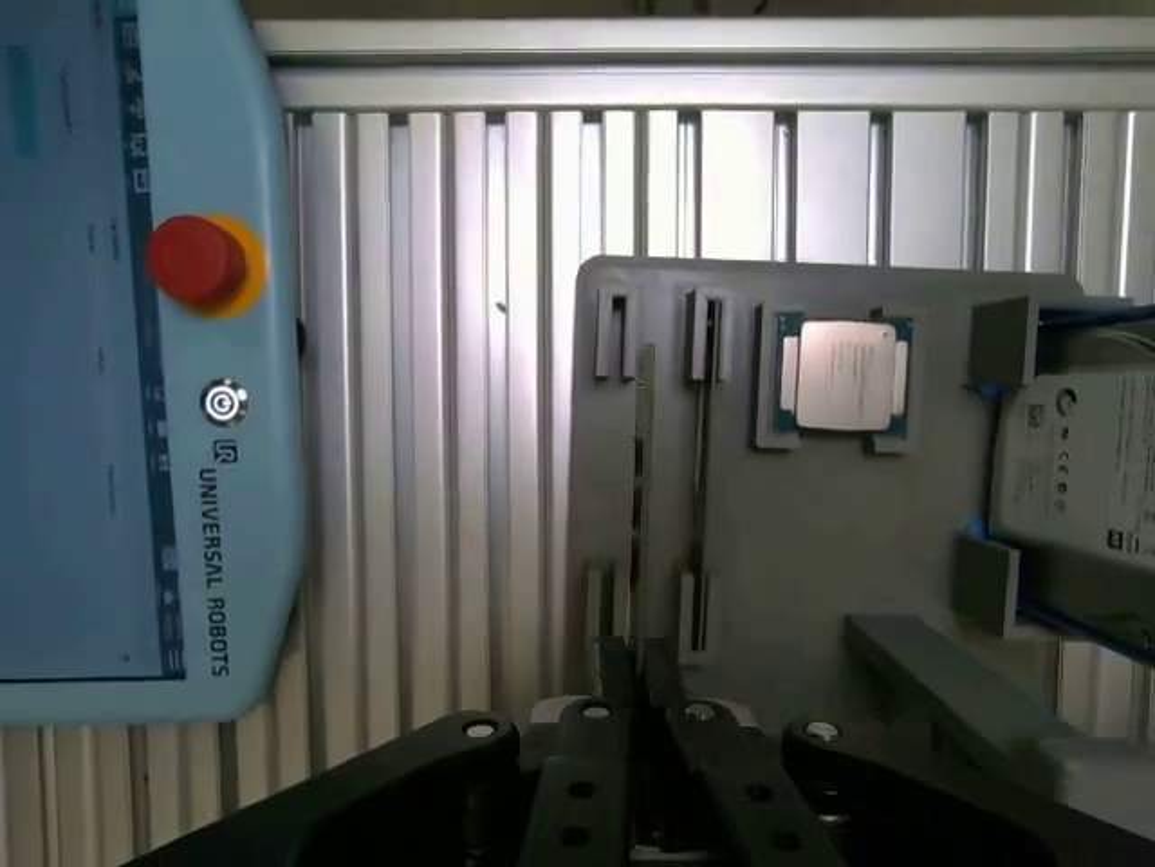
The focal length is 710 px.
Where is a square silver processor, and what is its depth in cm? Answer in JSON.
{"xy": [843, 383], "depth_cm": 27.6}
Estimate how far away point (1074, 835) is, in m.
0.074
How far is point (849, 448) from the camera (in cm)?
29.0
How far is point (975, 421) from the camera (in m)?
0.289
